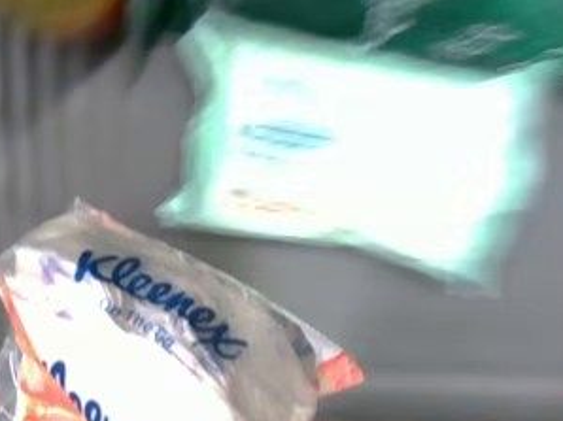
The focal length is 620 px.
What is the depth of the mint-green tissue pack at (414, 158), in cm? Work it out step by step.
Physical size ~ 13.4 cm
Edges: (190, 123), (537, 178)
Size in the image = sqrt((537 - 190)**2 + (178 - 123)**2) = 351 px
Distance = focal length * physical size / size in the image = 620 * 13.4 / 351 = 23.7 cm
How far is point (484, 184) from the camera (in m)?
0.23
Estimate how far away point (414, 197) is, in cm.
23.2
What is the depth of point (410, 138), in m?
0.23
